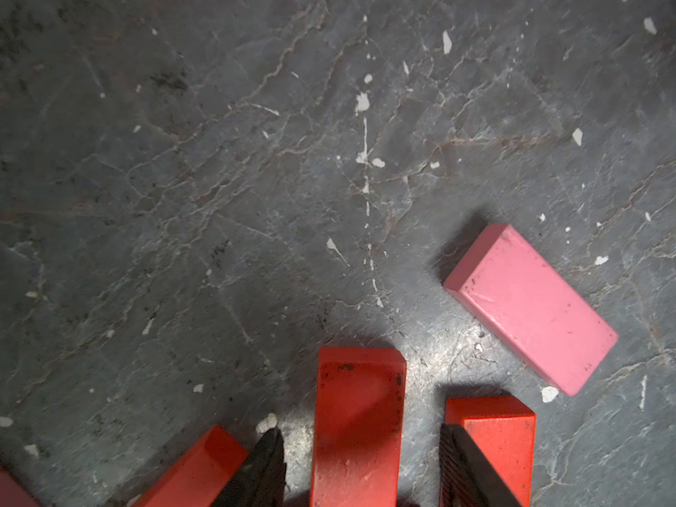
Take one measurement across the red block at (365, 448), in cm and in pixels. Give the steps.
True size ≈ 2.8 cm
Edge pixels: (313, 445), (400, 451)
Size in pixels = √((400 − 313)² + (451 − 445)²) = 87 px
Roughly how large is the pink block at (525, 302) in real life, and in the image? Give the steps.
True size ≈ 6.0 cm
Edge pixels: (469, 249), (595, 368)
Size in pixels = √((595 − 469)² + (368 − 249)²) = 173 px
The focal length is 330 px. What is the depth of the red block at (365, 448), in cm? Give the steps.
Distance = focal length × true size / size in pixels = 330 × 2.8 / 87 = 10.6 cm
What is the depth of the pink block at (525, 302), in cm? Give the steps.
Distance = focal length × true size / size in pixels = 330 × 6.0 / 173 = 11.4 cm
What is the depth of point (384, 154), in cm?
11.6
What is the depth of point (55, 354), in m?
0.11
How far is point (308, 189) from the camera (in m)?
0.11
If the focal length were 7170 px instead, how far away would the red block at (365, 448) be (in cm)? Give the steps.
Distance = focal length × true size / size in pixels = 7170 × 2.8 / 87 = 230.8 cm
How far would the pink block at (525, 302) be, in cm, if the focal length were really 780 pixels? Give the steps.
Distance = focal length × true size / size in pixels = 780 × 6.0 / 173 = 27.1 cm
